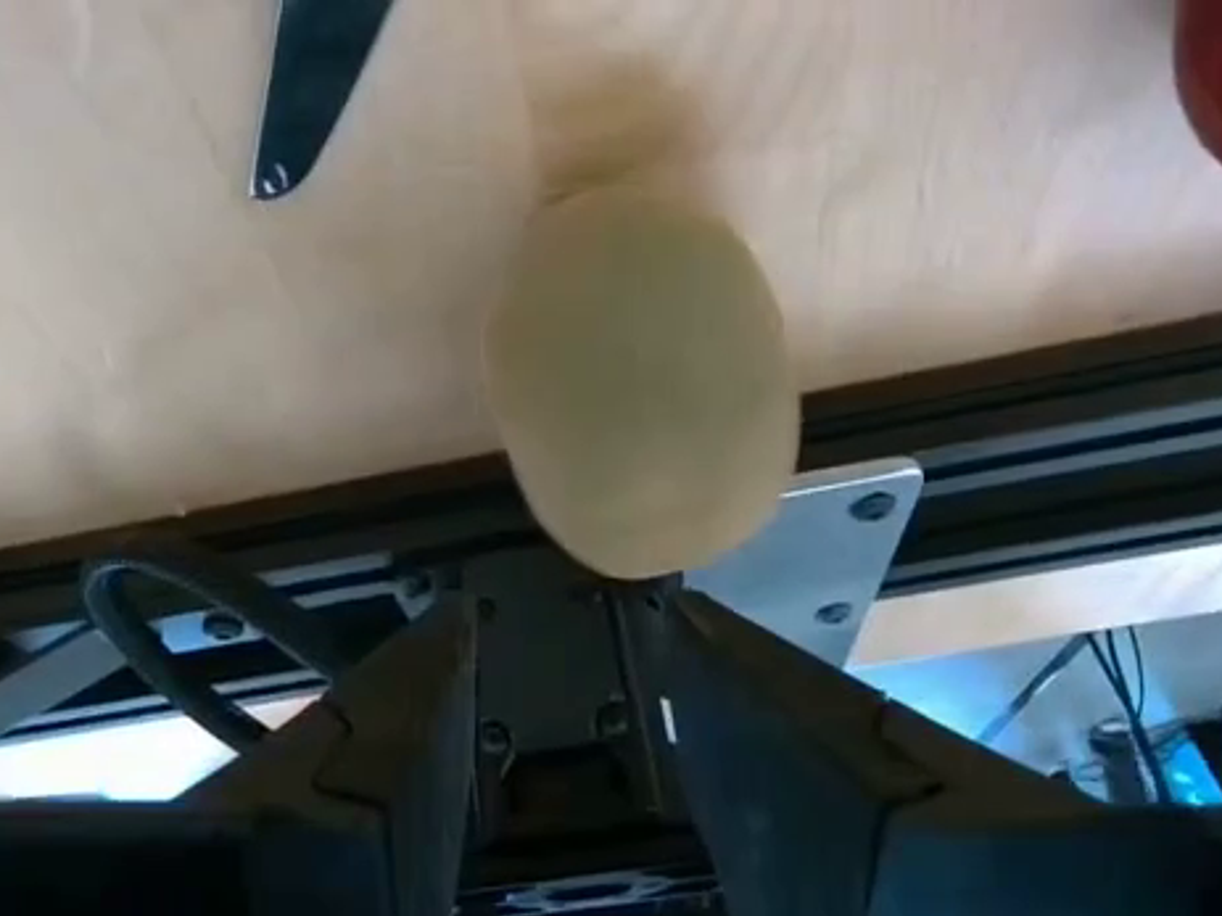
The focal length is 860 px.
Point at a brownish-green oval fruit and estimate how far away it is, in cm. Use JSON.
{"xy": [642, 394], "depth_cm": 11.6}
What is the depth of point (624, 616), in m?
0.192
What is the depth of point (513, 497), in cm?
18.4
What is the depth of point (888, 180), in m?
0.137
